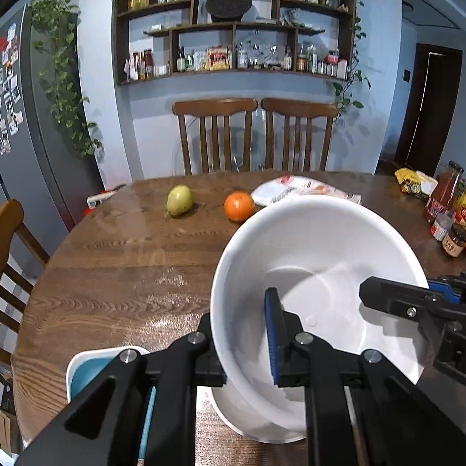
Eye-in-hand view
Q: Does the pear measure less than 30 mm from side to side? Answer in JSON.
A: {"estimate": false}
Q: Which is farther out, the white square dish or the round wooden table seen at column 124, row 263? Answer in JSON.
A: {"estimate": "round wooden table"}
Q: Find the distance between the large white bowl and the camera. I need it in mm. Answer in JSON.
A: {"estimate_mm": 141}
